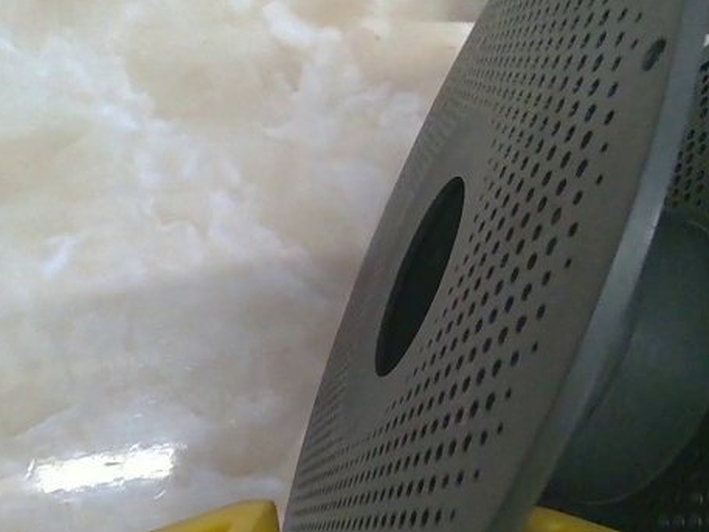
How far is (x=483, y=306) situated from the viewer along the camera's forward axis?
9.4 centimetres

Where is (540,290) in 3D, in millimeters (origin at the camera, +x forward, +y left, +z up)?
(75, -23, -3)

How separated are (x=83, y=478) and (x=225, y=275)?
3.65 inches

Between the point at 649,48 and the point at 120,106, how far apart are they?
0.749 feet

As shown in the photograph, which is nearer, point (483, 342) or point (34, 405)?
point (483, 342)

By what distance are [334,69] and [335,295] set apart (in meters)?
0.100

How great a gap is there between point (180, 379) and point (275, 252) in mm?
63

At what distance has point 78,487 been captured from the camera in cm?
22.5

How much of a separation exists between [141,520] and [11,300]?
96 millimetres

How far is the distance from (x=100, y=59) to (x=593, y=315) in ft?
0.822

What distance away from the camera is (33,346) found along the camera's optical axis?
0.761 feet

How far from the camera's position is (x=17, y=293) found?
0.235 metres

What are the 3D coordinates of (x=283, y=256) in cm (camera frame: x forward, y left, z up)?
(25.5, 2.9, 0.3)

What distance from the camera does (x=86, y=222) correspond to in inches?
9.62

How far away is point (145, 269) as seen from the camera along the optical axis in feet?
0.803

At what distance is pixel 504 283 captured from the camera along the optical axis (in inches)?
3.45

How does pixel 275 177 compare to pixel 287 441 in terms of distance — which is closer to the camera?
pixel 287 441

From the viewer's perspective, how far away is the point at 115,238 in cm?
24.5

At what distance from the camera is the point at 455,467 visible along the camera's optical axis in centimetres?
8.1

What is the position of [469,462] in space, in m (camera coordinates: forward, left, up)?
(0.076, -0.015, -0.025)

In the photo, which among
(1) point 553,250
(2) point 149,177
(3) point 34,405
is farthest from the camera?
(2) point 149,177

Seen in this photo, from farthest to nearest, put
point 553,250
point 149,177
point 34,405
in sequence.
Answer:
1. point 149,177
2. point 34,405
3. point 553,250

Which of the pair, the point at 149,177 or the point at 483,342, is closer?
the point at 483,342
